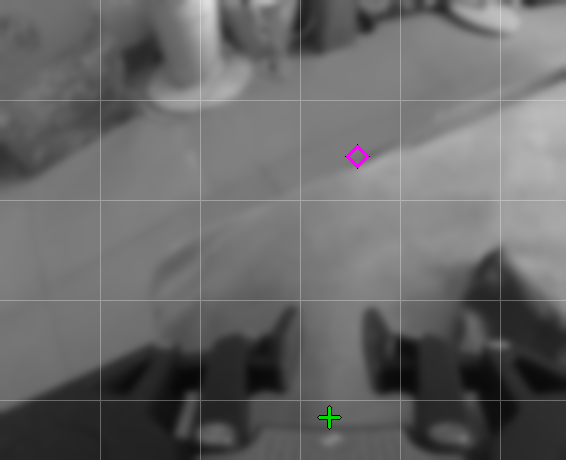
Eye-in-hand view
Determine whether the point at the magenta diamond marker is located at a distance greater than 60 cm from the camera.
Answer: Yes
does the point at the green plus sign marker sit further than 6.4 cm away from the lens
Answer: Yes
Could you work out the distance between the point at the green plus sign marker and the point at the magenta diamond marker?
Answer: 81.5 cm
